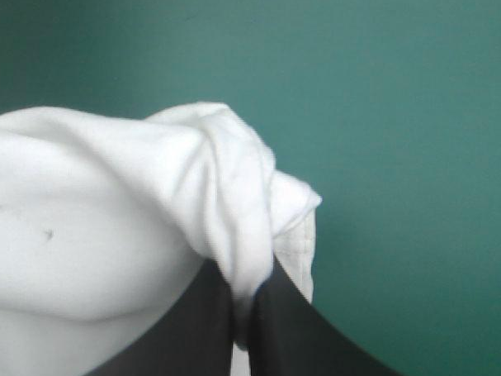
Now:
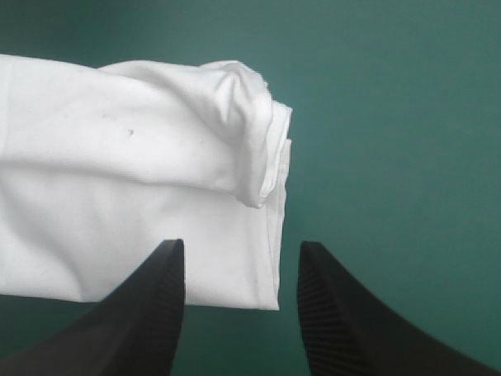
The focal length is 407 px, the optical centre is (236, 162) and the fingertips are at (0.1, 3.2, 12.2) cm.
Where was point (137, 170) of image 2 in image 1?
[66, 304]
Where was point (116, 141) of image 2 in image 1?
[26, 252]
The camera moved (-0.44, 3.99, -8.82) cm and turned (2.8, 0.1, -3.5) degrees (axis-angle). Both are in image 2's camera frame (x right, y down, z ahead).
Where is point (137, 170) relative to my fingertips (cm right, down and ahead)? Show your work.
Same point in image 1: (66, 304)
Lens distortion: small
With the camera's turn undone = (66, 304) rotated by (-2.8, -0.1, 3.5) degrees = (53, 316)
Disparity in y = 316 - 170 = 146 px
Pixels from centre = 316 - 162 = 154 px
Depth = (focal length * move down - pixels from centre * move ahead) / disparity = (407 * 3.99 - 154 * (-8.82)) / 146 = (1623.93 - (-1358.28)) / 146 = 2982.21 / 146 = 20.4 cm
Right of the camera = (x - centre x) * depth / focal length = (137 - 236) * 20.4 / 407 = -5.0 cm
Down from the camera = (y - centre y) * depth / focal length = (170 - 162) * 20.4 / 407 = 0.4 cm
Offset = (right, down, depth) - fingertips = (-5.0, 0.4, 20.4) - (0.1, 3.2, 12.2) = (-5.1, -2.8, 8.2) cm
If I closed now, would that point be between the fingertips? no
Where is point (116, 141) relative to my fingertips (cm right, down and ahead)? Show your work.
Same point in image 1: (26, 252)
Lens distortion: small
With the camera's turn undone = (26, 252) rotated by (-2.8, -0.1, 3.5) degrees = (17, 260)
Disparity in y = 260 - 141 = 119 px
Pixels from centre = 260 - 162 = 98 px
Depth = (focal length * move down - pixels from centre * move ahead) / disparity = (407 * 3.99 - 98 * (-8.82)) / 119 = (1623.93 - (-864.36)) / 119 = 2488.29 / 119 = 20.9 cm
Right of the camera = (x - centre x) * depth / focal length = (116 - 236) * 20.9 / 407 = -6.2 cm
Down from the camera = (y - centre y) * depth / focal length = (141 - 162) * 20.9 / 407 = -1.1 cm
Offset = (right, down, depth) - fingertips = (-6.2, -1.1, 20.9) - (0.1, 3.2, 12.2) = (-6.3, -4.3, 8.7) cm
If I closed now, would that point be between the fingertips? no
